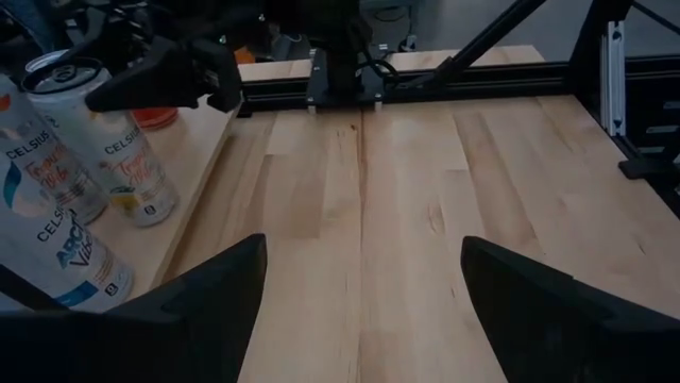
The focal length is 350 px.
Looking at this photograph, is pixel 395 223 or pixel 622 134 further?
pixel 622 134

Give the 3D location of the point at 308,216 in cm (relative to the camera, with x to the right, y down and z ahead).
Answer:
(-4.0, 2.5, 40.8)

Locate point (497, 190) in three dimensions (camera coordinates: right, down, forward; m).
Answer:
(0.186, -0.005, 0.410)

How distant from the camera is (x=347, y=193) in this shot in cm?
43.0

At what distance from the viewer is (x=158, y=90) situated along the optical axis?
0.934 ft

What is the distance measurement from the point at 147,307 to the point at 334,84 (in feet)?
1.740

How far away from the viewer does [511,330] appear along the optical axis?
84mm

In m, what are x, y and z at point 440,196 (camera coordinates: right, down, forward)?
(0.117, 0.001, 0.413)

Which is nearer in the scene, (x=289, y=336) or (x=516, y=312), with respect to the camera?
(x=516, y=312)

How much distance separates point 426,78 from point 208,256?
41.7cm

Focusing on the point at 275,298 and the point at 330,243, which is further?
the point at 330,243

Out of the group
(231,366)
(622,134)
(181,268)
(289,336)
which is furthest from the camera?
(622,134)

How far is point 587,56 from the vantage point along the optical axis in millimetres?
499

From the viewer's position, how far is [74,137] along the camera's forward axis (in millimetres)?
260

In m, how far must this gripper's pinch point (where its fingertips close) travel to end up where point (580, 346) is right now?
0.058

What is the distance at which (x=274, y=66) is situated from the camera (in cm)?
69.7

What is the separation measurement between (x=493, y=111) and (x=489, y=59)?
0.180 meters

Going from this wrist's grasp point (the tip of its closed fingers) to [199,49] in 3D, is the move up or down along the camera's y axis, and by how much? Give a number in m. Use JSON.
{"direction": "up", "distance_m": 0.136}

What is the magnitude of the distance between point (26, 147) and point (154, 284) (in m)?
0.162

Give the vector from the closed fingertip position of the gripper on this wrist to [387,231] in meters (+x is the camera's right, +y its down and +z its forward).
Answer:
(0.039, 0.021, 0.273)

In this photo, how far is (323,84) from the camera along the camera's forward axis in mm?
577

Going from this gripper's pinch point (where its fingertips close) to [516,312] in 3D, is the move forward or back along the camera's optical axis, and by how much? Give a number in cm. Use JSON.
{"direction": "back", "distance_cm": 2.8}

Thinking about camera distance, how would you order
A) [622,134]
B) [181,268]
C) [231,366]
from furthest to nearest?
[622,134] → [181,268] → [231,366]

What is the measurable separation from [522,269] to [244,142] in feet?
1.630

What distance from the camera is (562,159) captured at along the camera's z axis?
440mm

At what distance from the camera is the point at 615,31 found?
0.463m

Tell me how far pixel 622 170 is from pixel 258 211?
0.447 metres
